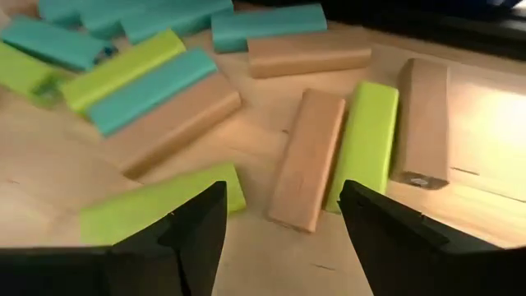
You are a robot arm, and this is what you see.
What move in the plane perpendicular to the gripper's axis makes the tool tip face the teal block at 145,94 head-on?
Left 7.7 cm; up 3.2 cm.
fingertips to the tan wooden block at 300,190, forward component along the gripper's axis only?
1.2 cm.
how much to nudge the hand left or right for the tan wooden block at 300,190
Right 0.7 cm.
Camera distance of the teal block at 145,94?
15.0 cm.
